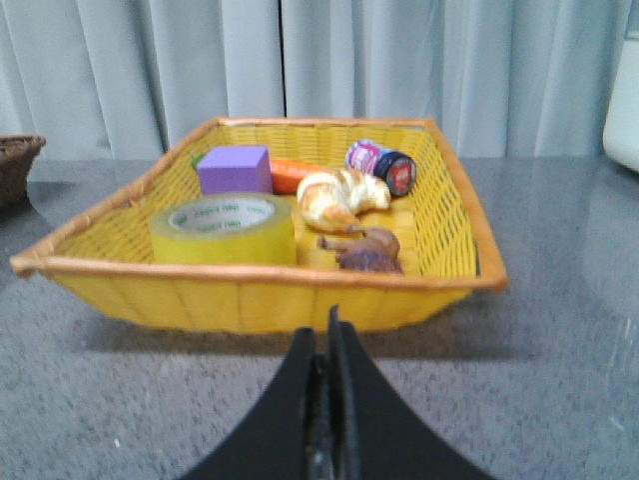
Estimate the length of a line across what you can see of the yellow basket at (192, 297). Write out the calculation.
Real size ~ 28.9 cm
Opposite edges: (62, 226), (488, 226)
Size in pixels = 488 - 62 = 426 px
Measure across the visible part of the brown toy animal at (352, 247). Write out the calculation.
Real size ~ 6.4 cm
Opposite edges: (317, 244), (398, 251)
Size in pixels = sqrt((398 - 317)**2 + (251 - 244)**2) = 81 px
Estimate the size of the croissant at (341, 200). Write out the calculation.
Real size ~ 9.6 cm
Opposite edges: (298, 200), (389, 200)
Size in pixels = 389 - 298 = 91 px
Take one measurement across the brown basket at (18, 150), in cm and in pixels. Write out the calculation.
Real size ~ 7.8 cm
Opposite edges: (22, 136), (22, 196)
Size in pixels = 196 - 136 = 60 px
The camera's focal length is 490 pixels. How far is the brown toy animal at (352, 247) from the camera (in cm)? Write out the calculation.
Distance from the camera = focal length * real size / size in pixels = 490 * 6.4 / 81 = 38.7 cm
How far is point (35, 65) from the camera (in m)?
0.739
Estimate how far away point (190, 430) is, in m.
0.255
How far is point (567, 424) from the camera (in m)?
0.251
